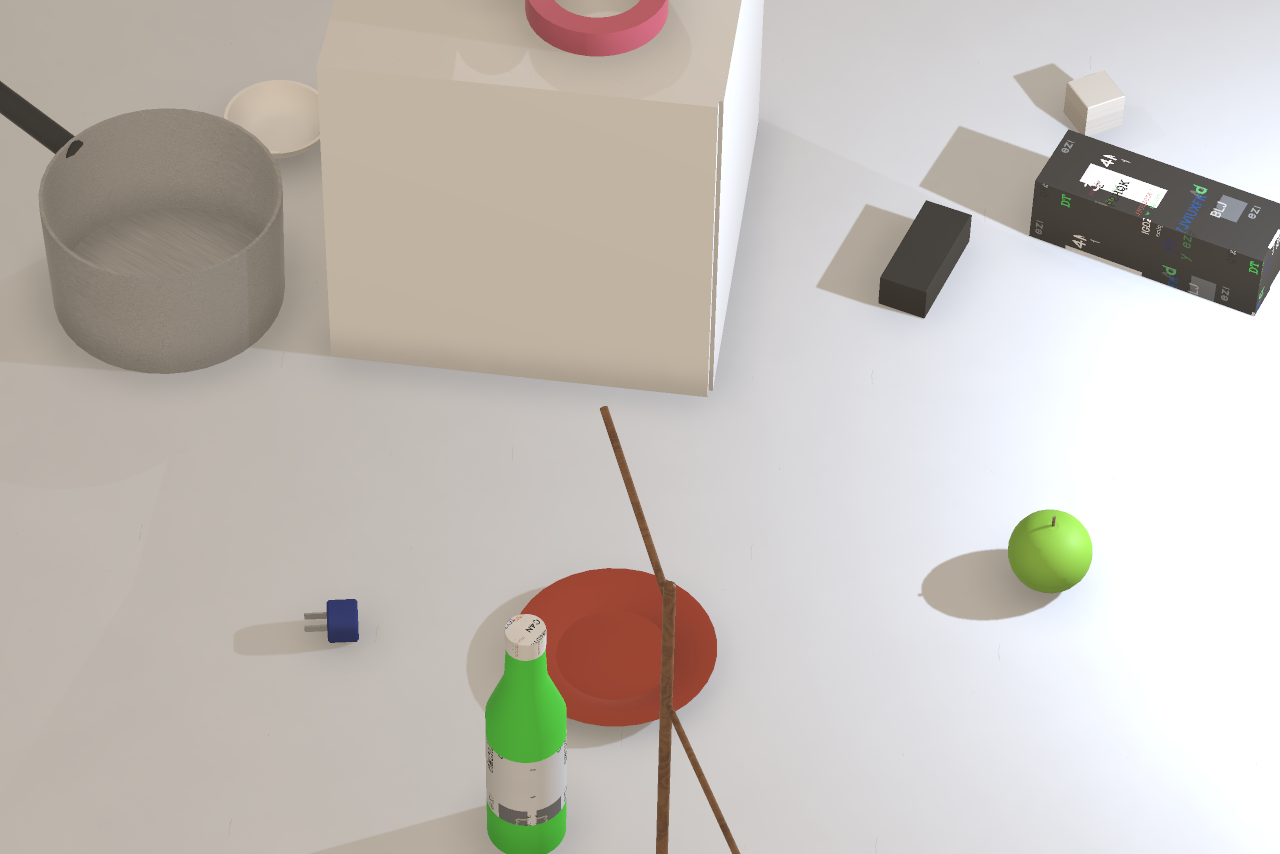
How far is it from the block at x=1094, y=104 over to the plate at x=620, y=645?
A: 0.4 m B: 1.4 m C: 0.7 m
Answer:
C
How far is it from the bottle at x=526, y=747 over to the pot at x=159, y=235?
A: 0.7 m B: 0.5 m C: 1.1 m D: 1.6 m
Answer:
A
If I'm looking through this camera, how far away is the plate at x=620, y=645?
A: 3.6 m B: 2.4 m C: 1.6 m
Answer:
A
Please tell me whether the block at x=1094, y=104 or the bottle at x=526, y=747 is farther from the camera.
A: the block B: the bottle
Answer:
A
